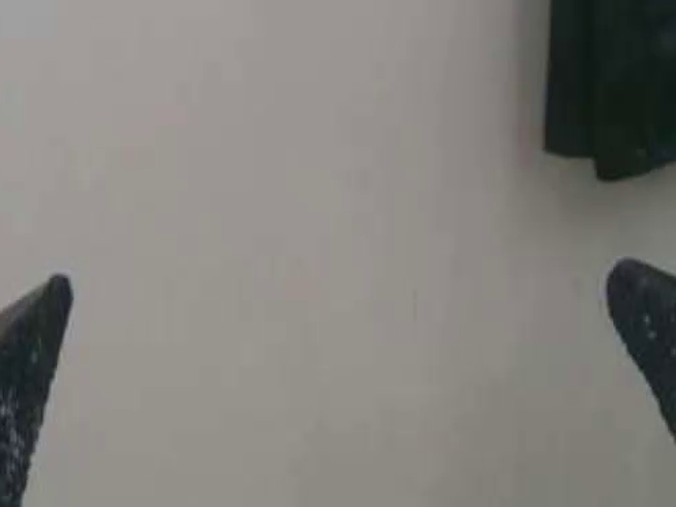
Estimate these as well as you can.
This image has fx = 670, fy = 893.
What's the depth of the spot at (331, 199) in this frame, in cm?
around 50.3 centimetres

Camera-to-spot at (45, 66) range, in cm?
around 44.2 centimetres

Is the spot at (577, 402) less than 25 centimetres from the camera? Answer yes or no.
no

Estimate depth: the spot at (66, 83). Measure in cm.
around 44.8 centimetres

